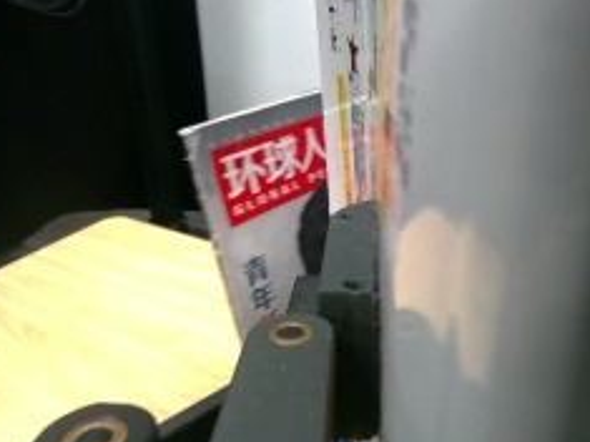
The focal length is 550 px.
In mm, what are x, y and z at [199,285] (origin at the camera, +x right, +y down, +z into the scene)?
(-111, 77, 680)

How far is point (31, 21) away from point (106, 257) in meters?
1.138

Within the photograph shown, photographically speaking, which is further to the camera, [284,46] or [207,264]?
[284,46]

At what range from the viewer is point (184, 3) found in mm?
1629

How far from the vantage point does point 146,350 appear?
1.904 ft

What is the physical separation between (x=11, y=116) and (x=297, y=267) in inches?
60.12

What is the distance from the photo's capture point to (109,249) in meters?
0.777

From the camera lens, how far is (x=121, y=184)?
6.309ft

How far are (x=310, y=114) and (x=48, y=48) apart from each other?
59.76 inches

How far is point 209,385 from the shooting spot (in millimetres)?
527

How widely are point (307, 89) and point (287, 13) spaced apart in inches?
9.43

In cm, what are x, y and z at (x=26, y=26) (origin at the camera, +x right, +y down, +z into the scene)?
(-72.4, -53.4, 159.9)

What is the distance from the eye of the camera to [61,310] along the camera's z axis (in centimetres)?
65.7

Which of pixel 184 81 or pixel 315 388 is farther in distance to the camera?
pixel 184 81

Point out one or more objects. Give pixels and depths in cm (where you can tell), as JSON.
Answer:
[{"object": "magazine", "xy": [269, 212], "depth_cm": 36.1}, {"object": "cover", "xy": [551, 222]}]

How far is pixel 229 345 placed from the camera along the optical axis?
0.576 m

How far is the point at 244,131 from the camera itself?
343mm

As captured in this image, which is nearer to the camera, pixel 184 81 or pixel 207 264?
pixel 207 264
